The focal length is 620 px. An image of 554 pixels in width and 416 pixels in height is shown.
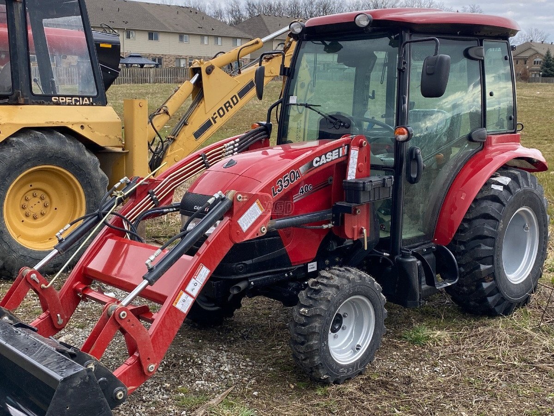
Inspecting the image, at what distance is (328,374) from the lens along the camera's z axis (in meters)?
3.62

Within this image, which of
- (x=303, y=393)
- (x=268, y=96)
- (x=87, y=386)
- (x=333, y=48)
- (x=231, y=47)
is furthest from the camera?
(x=231, y=47)

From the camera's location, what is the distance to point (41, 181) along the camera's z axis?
227 inches

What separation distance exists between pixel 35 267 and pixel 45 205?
2.40 meters

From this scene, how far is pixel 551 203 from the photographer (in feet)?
26.3

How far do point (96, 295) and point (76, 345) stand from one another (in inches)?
34.2

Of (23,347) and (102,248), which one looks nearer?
(23,347)

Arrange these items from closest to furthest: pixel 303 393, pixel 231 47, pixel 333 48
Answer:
pixel 303 393, pixel 333 48, pixel 231 47

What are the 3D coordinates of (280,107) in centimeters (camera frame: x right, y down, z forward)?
(3, -80, 491)

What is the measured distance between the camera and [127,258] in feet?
12.2

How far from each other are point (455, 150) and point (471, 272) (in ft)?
2.91

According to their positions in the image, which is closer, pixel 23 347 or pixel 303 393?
pixel 23 347

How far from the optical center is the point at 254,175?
12.0 feet

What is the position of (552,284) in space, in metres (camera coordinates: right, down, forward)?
(2.42, 0.67, 5.41)

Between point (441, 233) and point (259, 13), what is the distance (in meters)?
76.5

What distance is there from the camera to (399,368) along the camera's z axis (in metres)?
3.97

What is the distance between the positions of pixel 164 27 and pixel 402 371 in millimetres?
48095

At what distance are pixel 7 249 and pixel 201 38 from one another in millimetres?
49429

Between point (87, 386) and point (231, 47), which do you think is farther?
point (231, 47)

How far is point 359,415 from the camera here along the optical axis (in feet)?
11.2

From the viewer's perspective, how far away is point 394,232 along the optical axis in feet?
13.7

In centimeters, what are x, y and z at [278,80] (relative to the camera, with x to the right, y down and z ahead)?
(6, -685, 3316)

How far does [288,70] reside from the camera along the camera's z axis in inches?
187
